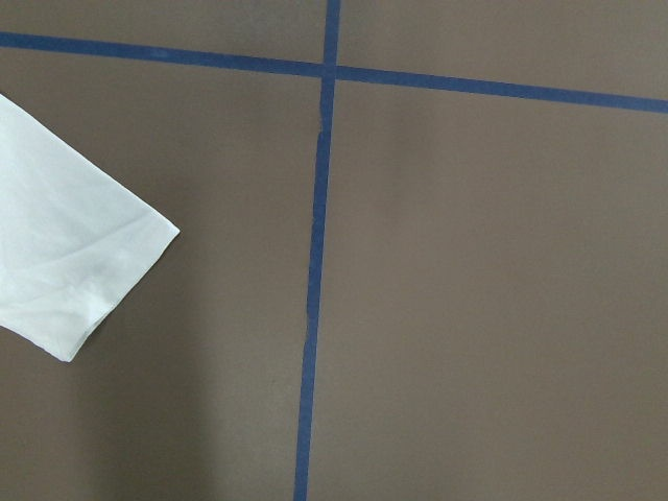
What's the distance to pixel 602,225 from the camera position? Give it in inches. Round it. 15 in
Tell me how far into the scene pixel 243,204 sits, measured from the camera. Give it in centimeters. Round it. 35 cm
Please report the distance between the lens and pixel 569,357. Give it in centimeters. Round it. 39 cm
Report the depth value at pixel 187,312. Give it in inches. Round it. 14 in
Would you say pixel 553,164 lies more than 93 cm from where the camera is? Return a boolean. false
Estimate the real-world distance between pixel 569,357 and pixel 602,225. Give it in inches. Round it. 4 in
